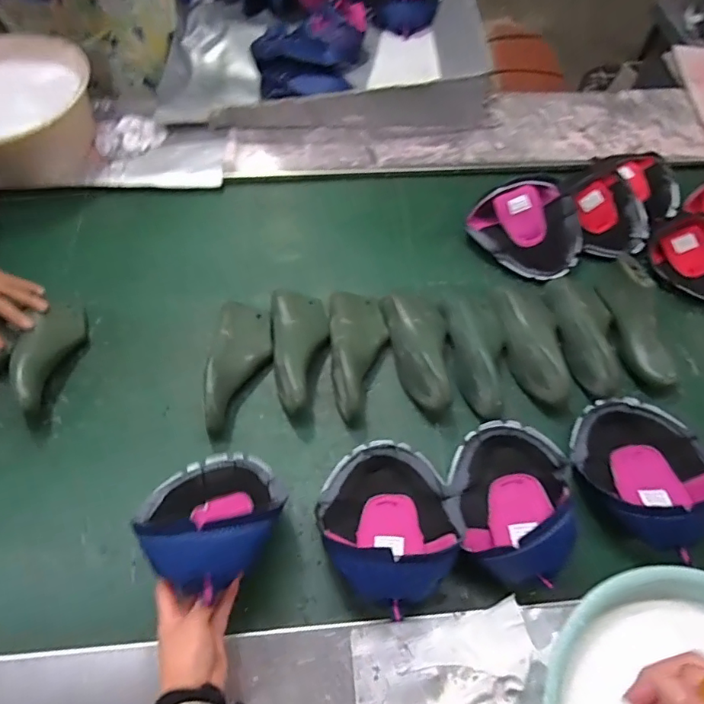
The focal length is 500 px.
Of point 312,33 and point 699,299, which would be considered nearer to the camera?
point 699,299

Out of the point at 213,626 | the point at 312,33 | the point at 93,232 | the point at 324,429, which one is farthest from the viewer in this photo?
the point at 312,33

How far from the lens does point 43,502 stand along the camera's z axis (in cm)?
67.2

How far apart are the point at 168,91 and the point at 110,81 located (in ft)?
0.441

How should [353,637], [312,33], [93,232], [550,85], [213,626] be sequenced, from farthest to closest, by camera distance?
[550,85], [312,33], [93,232], [353,637], [213,626]

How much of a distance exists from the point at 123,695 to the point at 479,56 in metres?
1.248

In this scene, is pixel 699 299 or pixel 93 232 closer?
pixel 699 299

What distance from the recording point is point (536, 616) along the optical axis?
23.73 inches

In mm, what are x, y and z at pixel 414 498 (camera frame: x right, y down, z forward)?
(86, 202, 689)

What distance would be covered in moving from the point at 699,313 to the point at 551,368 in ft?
1.117

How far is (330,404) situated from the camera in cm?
76.5

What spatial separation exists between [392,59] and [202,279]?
2.154 ft

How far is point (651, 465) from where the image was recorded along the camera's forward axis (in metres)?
0.685

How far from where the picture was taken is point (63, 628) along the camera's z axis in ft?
1.988

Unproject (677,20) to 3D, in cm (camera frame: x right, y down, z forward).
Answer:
(79.8, -81.1, 122.8)

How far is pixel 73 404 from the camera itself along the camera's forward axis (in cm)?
75.1

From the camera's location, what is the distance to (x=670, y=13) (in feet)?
4.109

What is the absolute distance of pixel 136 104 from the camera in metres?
1.089

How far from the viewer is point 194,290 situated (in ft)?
3.220

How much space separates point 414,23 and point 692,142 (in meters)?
0.646

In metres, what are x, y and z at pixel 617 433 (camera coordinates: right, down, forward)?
(0.395, 0.121, 0.746)

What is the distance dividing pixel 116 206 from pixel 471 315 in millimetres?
697

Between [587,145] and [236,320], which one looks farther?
[587,145]
